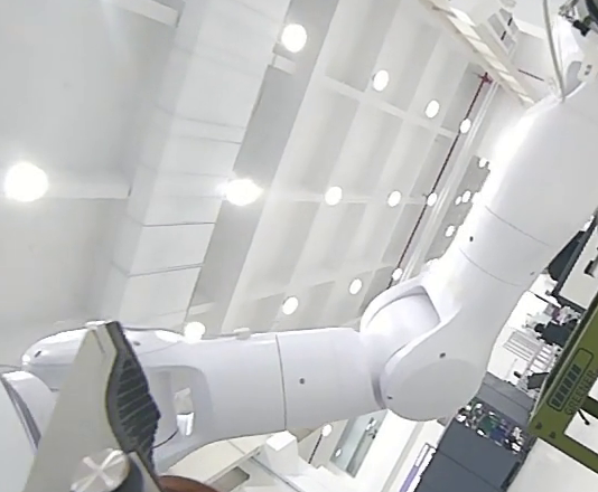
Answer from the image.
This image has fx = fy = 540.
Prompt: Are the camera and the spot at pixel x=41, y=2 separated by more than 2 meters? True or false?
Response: True

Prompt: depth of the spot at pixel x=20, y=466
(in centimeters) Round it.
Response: Approximately 31 centimeters

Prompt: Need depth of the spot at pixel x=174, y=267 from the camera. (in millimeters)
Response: Approximately 5445 millimeters

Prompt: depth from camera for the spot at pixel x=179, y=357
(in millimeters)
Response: Approximately 457 millimeters

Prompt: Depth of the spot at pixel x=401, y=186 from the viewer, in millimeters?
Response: Approximately 6275 millimeters

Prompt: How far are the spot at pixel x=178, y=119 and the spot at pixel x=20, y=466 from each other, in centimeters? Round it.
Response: Approximately 477 centimeters

